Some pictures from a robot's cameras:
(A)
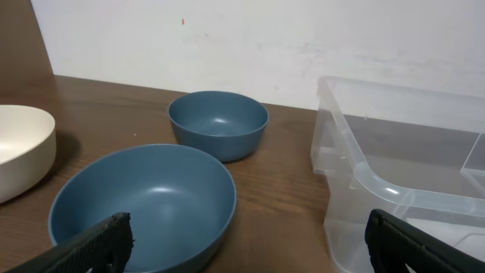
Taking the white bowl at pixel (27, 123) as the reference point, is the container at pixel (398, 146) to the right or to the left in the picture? Right.
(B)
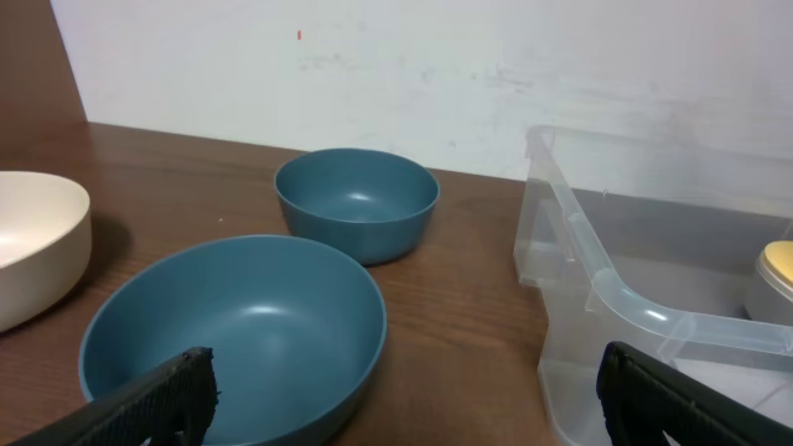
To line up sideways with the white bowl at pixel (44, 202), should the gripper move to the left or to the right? Left.
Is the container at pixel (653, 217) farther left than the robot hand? Nope.
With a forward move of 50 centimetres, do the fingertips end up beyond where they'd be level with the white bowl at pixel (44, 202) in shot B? Yep.
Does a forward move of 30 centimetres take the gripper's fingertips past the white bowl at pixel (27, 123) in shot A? Yep.
